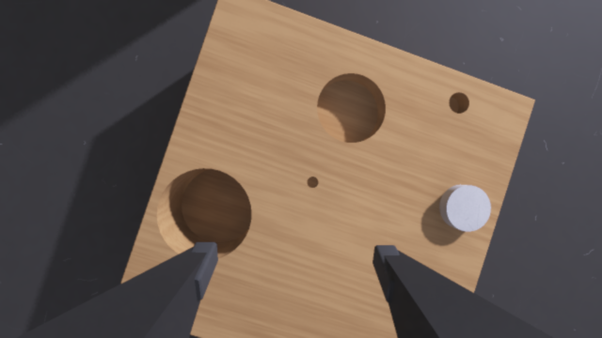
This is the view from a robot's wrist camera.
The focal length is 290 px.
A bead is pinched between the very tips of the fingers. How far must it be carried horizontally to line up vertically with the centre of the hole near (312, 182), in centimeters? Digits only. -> 3
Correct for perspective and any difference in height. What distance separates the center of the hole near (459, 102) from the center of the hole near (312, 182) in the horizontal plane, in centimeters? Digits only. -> 9
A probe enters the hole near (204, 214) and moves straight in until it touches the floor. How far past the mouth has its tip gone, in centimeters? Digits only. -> 4
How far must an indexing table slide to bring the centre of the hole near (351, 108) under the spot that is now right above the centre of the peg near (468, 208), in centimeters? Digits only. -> 8
